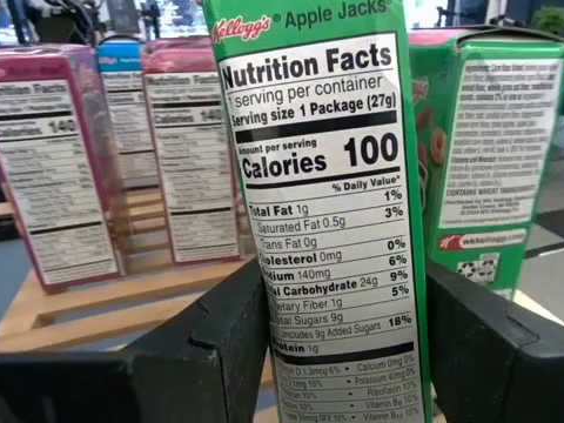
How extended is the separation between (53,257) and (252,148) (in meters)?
0.182

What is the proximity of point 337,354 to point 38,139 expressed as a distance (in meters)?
0.175

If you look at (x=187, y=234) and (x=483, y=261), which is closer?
(x=483, y=261)

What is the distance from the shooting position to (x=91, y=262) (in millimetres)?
219

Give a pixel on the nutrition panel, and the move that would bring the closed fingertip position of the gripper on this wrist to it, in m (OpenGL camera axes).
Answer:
(314, 176), offset (-0.013, 0.025, 0.032)

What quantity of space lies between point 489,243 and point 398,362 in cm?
7.7

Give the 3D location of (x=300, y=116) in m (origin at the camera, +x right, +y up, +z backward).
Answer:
(0.004, 0.018, -0.073)

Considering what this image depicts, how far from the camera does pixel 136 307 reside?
210mm

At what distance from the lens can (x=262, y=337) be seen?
0.086 m

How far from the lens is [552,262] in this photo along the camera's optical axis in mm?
1706

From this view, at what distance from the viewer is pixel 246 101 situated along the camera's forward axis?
0.245 ft

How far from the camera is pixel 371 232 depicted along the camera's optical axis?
7.8cm

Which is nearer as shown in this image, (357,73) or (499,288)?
(357,73)

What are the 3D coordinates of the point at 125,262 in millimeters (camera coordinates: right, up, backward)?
(-91, -30, -231)

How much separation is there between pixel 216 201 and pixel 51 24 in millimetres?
666

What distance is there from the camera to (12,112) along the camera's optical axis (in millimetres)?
180

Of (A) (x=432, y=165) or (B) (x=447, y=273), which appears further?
(A) (x=432, y=165)

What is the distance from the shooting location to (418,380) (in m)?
0.086
